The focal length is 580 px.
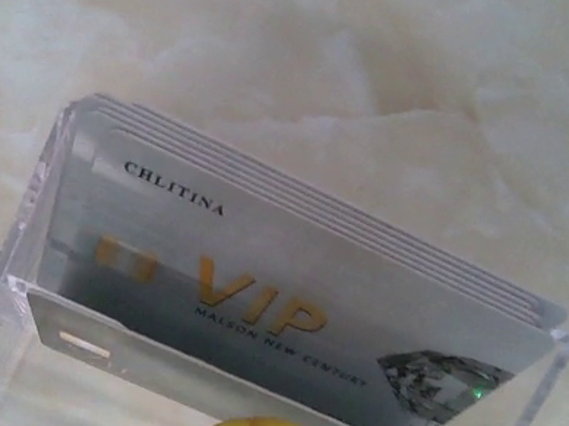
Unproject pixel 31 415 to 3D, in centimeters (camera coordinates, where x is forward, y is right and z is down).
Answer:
(15.0, -6.8, 5.5)

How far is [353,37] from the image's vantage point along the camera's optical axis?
17.0cm

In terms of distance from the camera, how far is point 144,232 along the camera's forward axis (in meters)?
0.10

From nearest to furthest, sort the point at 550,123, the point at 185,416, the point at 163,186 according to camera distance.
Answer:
1. the point at 163,186
2. the point at 185,416
3. the point at 550,123

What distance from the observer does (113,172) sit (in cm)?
9.4

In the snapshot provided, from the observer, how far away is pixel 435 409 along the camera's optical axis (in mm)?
119

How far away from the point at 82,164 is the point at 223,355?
5.0cm

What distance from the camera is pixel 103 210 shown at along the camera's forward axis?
99mm

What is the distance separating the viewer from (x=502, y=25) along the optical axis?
0.586 feet

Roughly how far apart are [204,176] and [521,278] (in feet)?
0.40

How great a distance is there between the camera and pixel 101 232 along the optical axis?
102mm

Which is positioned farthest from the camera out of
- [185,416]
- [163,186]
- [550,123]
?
[550,123]

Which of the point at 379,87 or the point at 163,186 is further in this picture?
the point at 379,87

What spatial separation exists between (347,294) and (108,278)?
1.79 inches

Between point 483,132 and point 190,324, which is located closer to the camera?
point 190,324

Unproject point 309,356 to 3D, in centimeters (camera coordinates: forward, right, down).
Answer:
(11.5, 0.5, 2.9)

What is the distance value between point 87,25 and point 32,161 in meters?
0.04

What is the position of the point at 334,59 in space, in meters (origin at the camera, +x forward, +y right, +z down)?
(0.169, 0.014, -0.044)

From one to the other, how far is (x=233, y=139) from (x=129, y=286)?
65 mm

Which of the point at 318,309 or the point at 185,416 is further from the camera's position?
the point at 185,416

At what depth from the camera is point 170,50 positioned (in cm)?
16.0

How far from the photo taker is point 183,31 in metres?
0.16
